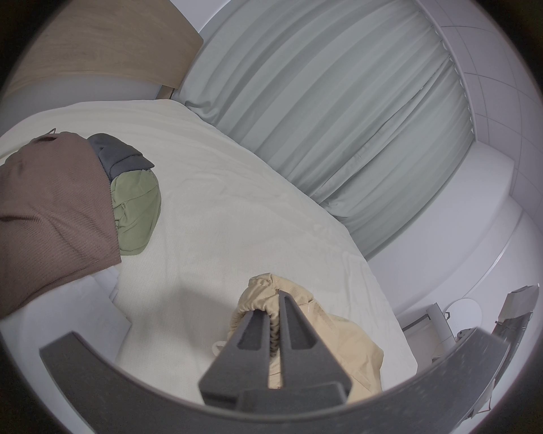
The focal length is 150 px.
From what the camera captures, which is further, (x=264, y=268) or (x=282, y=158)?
(x=282, y=158)

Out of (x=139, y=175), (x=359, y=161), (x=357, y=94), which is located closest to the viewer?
(x=139, y=175)

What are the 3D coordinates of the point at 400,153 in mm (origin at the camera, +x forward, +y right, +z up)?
(1024, 1203, 601)

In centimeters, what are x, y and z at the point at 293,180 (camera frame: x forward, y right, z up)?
(121.3, 18.9, 31.2)

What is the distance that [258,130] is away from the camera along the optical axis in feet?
3.116

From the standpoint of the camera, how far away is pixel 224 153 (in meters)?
0.637

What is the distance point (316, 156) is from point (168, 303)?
4.024 feet

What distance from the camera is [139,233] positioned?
0.159 meters

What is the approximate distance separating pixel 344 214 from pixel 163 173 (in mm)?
1463

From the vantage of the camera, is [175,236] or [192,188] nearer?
[175,236]

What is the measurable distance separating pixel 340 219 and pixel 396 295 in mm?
1203

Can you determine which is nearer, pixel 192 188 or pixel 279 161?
pixel 192 188

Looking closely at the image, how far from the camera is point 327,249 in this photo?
63.9 centimetres

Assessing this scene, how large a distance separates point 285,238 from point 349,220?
1.265 meters

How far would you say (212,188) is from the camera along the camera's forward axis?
380 mm

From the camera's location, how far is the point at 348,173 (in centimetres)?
112.5

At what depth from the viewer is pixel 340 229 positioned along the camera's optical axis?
1.203 m

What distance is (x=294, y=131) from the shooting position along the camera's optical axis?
0.971 m

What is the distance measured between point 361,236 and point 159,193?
74.38 inches

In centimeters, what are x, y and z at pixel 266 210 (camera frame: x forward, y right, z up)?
(49.7, -1.7, 2.3)

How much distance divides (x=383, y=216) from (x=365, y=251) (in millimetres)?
557

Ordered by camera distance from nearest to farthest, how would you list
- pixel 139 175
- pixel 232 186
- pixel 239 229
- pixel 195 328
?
pixel 195 328 → pixel 139 175 → pixel 239 229 → pixel 232 186

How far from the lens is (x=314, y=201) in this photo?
1.318m
